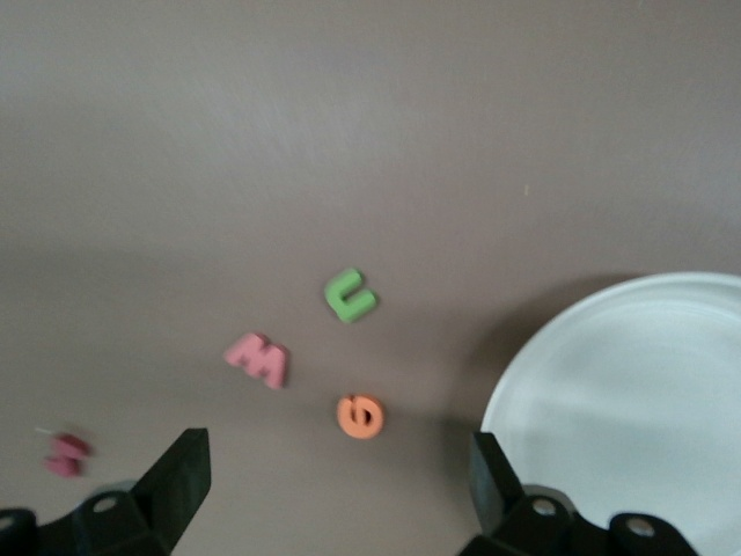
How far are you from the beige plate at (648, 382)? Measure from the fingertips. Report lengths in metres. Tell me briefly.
Right now, the beige plate at (648, 382) is 0.180 m from the gripper tips.

